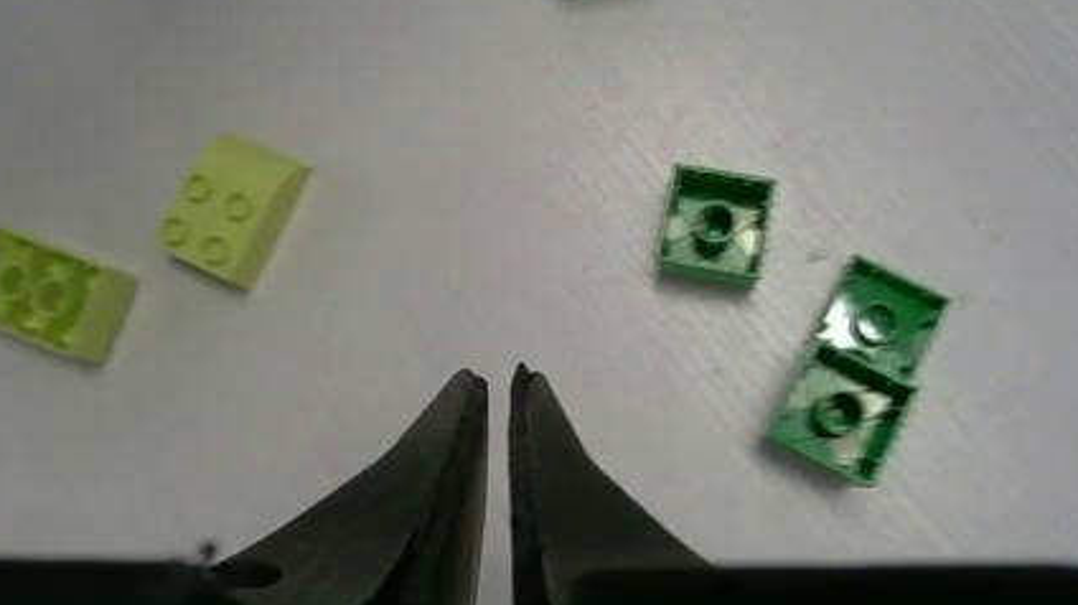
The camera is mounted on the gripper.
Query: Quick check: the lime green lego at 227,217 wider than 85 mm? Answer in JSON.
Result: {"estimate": false}
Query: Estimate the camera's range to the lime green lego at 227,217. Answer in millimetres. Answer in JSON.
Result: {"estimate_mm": 326}
